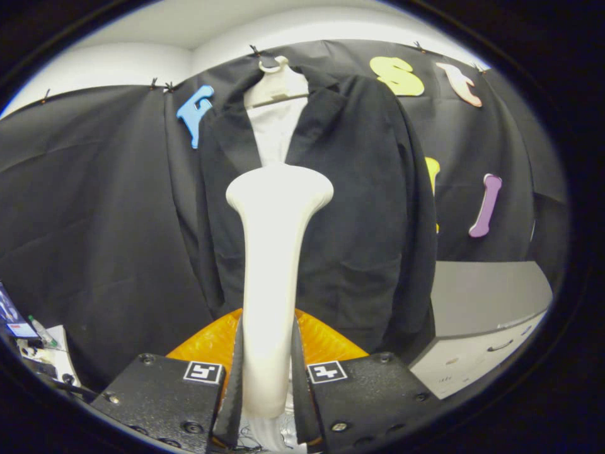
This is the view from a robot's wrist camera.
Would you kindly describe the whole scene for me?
A gripper holds a smooth white object with a wide, flared top in front of a dark garment on a white hanger. Black fabric hangs behind it, with colourful letter shapes in blue, yellow, purple and other colours on it. A grey cabinet stands to the right, and some items are partly visible at the lower left.
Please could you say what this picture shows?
A wide-angle view shows a gripper holding a white object in front of a dark jacket hung against black fabric with colourful letters.
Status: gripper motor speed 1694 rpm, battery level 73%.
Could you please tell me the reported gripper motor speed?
1694 rpm.
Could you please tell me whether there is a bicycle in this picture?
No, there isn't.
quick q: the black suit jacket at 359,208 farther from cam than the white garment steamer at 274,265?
yes
